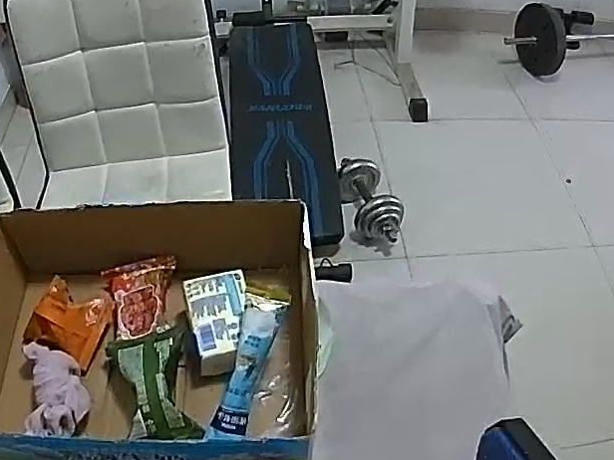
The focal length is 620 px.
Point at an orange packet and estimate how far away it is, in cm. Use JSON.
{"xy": [72, 319], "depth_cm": 67.5}
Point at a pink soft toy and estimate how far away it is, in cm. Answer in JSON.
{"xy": [57, 393], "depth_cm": 61.4}
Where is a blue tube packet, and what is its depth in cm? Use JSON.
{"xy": [251, 368], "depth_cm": 59.6}
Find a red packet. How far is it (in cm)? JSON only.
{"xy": [142, 299], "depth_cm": 70.6}
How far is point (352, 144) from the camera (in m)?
1.984
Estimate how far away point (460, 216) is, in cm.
174.5
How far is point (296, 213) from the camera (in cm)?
66.8
